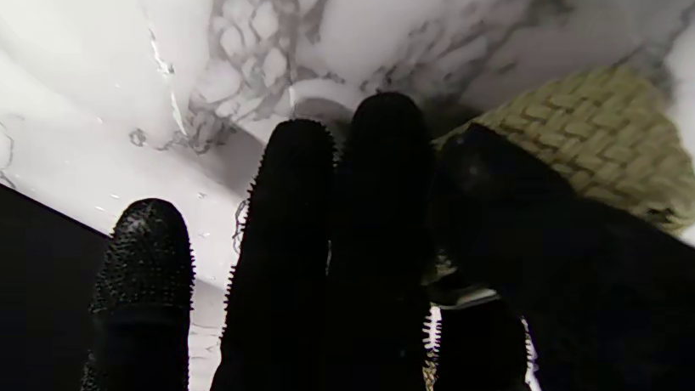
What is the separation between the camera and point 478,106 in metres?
0.11

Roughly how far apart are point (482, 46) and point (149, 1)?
0.07 metres

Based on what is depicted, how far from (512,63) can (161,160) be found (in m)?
0.10

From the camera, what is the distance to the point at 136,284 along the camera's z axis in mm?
106

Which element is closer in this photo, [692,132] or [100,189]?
[692,132]

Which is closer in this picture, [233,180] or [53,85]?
[53,85]

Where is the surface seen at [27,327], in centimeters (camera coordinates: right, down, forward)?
(-10.9, 4.5, 15.4)

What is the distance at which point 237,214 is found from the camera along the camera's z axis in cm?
16.3

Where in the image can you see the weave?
(599,142)

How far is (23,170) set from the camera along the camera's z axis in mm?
152

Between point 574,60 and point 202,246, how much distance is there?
0.478 ft

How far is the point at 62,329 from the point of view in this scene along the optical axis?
162mm

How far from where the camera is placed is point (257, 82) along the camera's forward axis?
0.11m

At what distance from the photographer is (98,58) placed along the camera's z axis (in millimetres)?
110

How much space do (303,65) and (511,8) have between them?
0.04m

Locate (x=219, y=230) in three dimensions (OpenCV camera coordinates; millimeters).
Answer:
(-48, 13, 174)

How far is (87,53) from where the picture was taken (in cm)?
11.0

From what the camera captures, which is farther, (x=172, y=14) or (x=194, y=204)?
(x=194, y=204)
